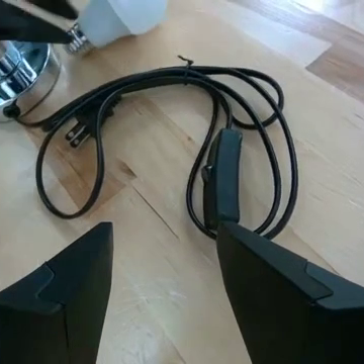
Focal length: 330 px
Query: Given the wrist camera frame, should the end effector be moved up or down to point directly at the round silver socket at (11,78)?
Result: up
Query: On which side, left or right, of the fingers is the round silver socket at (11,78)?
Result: left
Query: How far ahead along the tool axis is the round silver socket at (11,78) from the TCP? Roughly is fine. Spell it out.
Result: nineteen centimetres
